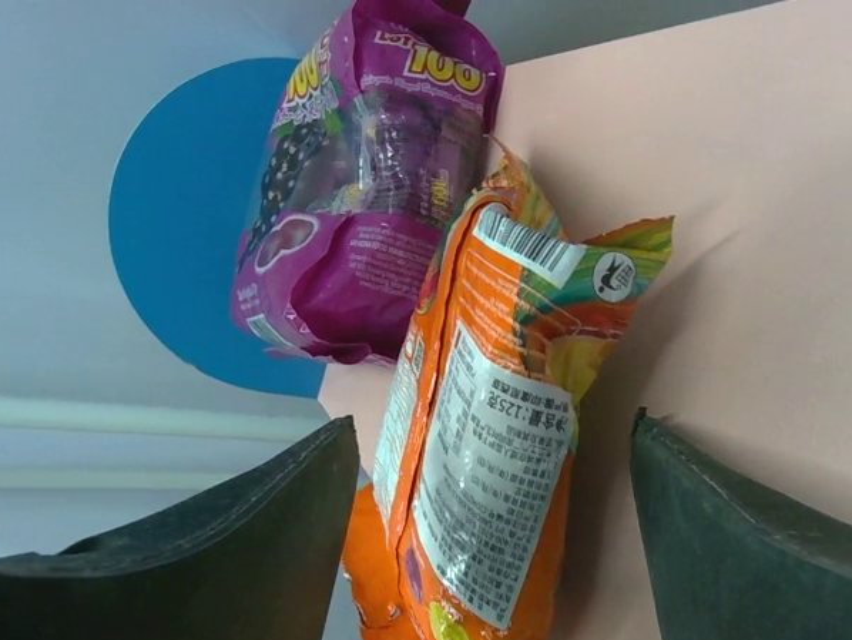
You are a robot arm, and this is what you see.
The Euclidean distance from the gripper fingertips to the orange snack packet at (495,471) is 1.4 cm.
